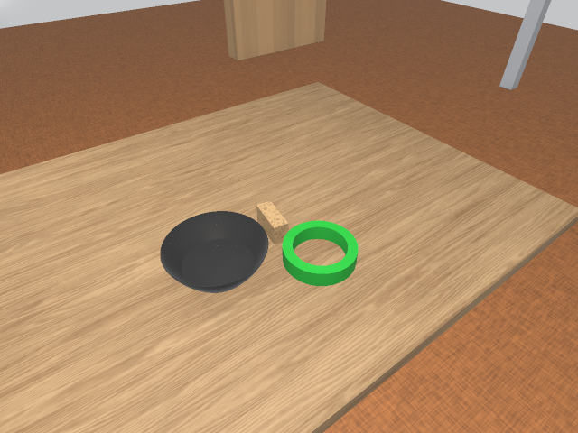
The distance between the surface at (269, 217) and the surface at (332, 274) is 5.1 in.
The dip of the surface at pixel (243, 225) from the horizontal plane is 62 degrees.
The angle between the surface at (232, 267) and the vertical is 90 degrees.
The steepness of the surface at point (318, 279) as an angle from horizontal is 90 degrees.
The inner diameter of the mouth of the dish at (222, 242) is 5.4 in.
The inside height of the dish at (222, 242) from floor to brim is 1.4 in.
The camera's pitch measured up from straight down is 50 degrees.
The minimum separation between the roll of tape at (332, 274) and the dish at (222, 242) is 1.0 in.
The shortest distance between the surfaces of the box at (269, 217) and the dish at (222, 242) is 0.8 in.
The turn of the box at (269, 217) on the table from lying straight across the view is 62 degrees.
